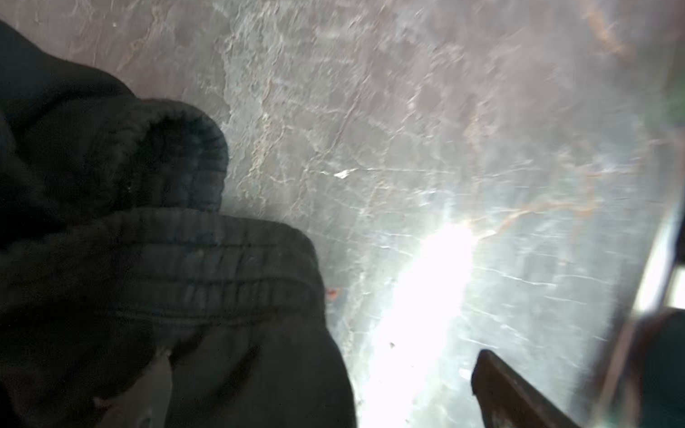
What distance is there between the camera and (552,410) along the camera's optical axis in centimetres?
7.5

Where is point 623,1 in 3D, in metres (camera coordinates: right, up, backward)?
(0.185, 0.132, -0.208)

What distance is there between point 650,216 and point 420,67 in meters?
0.165

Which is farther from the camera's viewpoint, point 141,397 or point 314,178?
point 314,178

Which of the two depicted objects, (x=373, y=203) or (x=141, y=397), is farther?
(x=373, y=203)

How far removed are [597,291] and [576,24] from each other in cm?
15.8

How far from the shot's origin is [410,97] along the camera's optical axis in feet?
0.617

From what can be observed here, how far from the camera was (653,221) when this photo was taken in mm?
201

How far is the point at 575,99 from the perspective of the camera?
0.656 ft

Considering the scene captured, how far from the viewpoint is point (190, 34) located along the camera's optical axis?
174 mm

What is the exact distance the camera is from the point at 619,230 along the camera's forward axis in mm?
198

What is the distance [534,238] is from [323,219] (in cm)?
12.7

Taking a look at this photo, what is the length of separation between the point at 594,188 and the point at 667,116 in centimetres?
6.9

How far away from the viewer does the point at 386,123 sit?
7.31 inches

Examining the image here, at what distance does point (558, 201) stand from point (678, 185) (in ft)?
0.259

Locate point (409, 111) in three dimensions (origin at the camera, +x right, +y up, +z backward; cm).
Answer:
(4.0, 5.9, -18.8)

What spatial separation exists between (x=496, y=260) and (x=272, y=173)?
140mm

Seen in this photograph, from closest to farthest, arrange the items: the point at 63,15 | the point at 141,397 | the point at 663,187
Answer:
1. the point at 141,397
2. the point at 63,15
3. the point at 663,187

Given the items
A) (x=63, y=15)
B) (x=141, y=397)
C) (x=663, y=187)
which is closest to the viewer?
(x=141, y=397)

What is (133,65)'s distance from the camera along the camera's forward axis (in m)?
0.169

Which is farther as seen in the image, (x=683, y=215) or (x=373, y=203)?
(x=683, y=215)

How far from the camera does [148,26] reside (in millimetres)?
171

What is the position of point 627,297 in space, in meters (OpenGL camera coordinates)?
(0.168, -0.046, -0.196)
